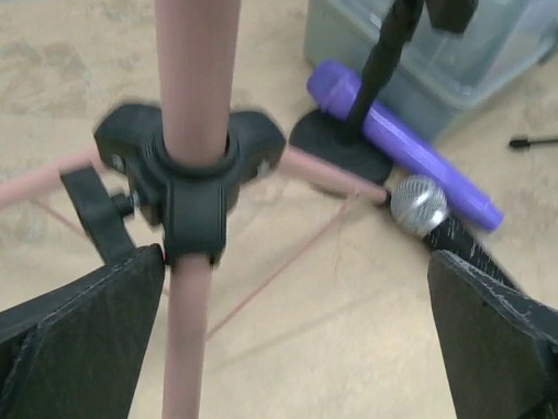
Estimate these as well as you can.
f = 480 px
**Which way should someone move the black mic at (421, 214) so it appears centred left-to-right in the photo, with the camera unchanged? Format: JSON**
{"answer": "left"}

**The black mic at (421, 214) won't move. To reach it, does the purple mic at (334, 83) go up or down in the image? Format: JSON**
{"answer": "down"}

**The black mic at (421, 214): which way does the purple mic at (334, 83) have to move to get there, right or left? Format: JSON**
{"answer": "right"}

